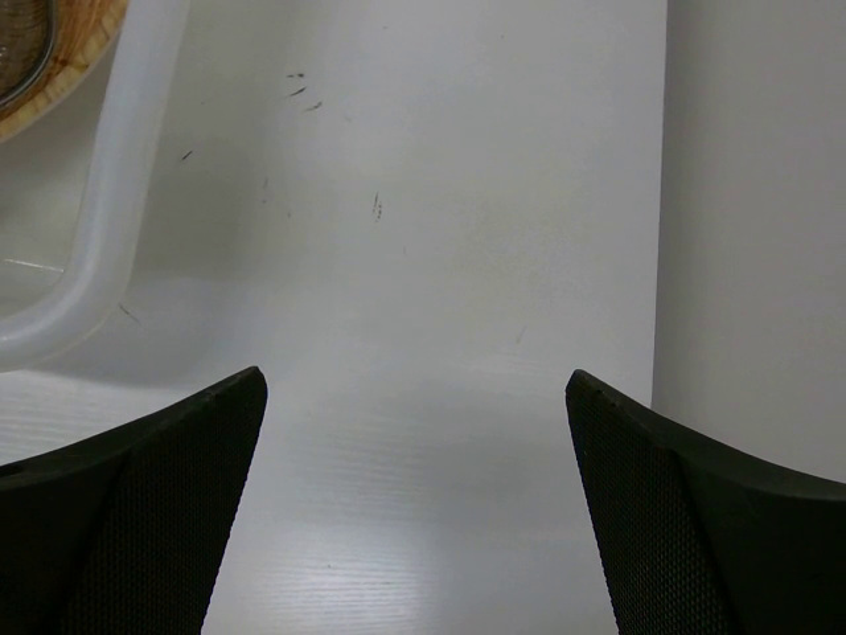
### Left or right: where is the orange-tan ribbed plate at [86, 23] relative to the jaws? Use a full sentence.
To bring the tool in line with the orange-tan ribbed plate at [86, 23], nudge it left.

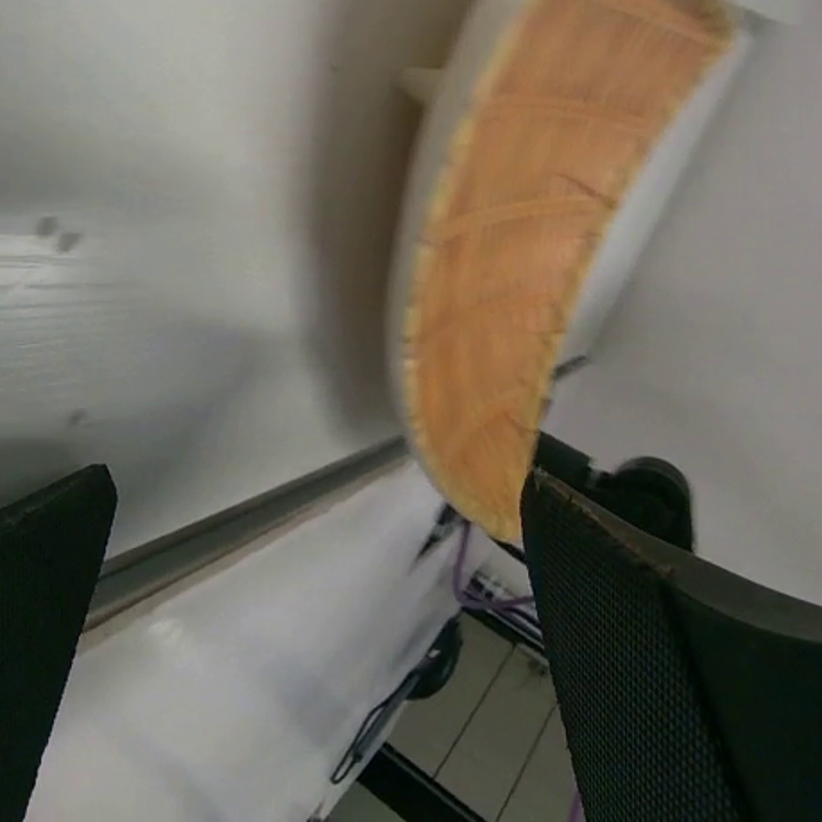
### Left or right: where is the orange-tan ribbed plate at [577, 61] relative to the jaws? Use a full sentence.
To bring the tool in line with the orange-tan ribbed plate at [577, 61], nudge it right.

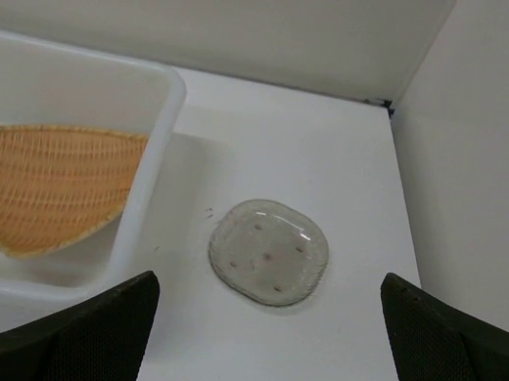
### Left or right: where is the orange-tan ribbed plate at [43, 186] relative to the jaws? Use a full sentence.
To bring the tool in line with the orange-tan ribbed plate at [43, 186], nudge it left.

